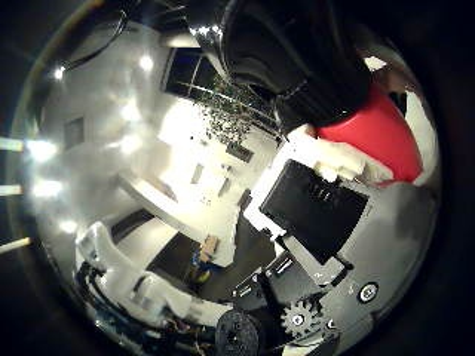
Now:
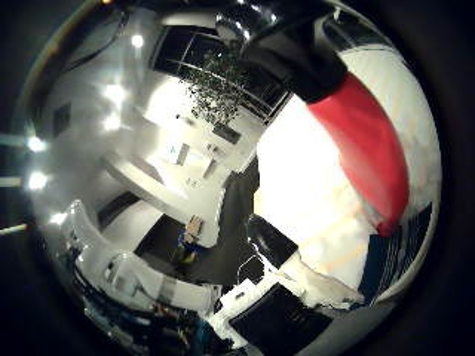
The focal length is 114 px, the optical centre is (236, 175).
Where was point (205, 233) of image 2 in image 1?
[221, 252]
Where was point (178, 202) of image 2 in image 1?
[193, 220]
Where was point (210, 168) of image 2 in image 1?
[224, 187]
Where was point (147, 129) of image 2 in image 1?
[162, 149]
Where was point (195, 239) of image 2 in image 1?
[210, 258]
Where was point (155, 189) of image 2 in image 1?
[170, 207]
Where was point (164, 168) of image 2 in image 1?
[178, 187]
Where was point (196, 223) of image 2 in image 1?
[212, 242]
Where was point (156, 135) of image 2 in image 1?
[170, 155]
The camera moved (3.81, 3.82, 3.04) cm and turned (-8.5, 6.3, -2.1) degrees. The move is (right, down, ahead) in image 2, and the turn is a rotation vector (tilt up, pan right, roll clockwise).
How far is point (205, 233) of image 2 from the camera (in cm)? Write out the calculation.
In image 1: (221, 252)
Lens distortion: too large to triangulate
Depth by eye: about 224.7 cm
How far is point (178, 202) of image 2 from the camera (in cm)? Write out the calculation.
In image 1: (193, 220)
Lens distortion: too large to triangulate
Depth by eye: about 267.5 cm
